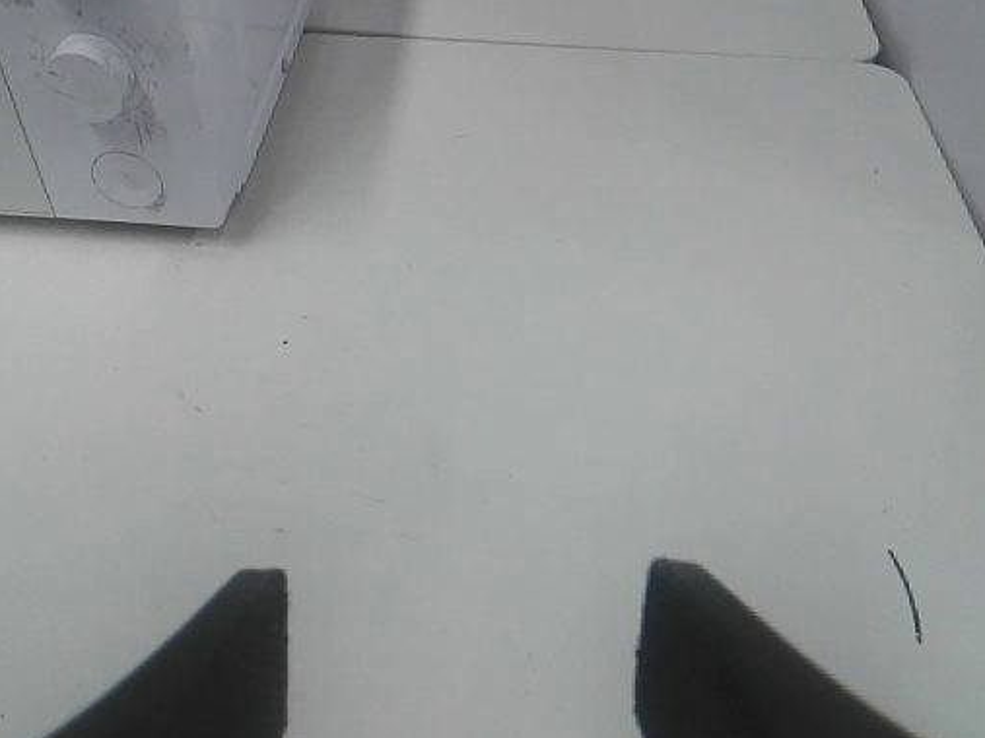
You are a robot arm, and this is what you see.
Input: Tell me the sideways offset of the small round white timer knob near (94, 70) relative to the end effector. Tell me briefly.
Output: Something like 15.8 cm to the left.
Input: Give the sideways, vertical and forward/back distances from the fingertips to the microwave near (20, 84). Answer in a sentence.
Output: 20.2 cm to the left, 3.9 cm up and 38.9 cm forward to get there.
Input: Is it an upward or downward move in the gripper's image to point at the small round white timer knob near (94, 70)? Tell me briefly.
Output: Needs to go up.
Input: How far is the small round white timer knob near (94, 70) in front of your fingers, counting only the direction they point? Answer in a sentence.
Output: It's 36.3 cm.
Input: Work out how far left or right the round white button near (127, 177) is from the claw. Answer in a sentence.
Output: It's 16.4 cm to the left.
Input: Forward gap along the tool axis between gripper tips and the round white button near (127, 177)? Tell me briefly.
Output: Close to 41.0 cm.
